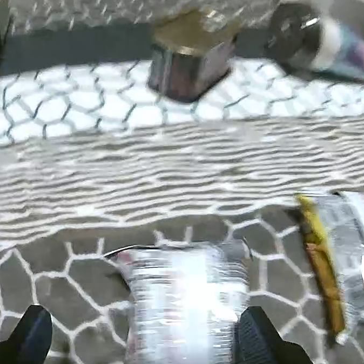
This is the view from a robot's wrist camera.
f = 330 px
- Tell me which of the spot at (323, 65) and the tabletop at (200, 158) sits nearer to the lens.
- Of the spot at (323, 65) and the tabletop at (200, 158), the one in front from the camera's view is the tabletop at (200, 158).
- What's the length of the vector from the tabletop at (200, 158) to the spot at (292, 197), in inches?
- The vector from the tabletop at (200, 158) to the spot at (292, 197) has a length of 2.9 in.
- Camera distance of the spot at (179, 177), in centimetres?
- The estimated depth of the spot at (179, 177) from the camera is 22.8 cm.
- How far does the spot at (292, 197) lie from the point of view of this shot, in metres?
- Measured from the camera, the spot at (292, 197) is 0.236 m away.
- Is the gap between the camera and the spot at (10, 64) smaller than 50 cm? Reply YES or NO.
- YES
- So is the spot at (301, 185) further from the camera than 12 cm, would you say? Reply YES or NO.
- YES
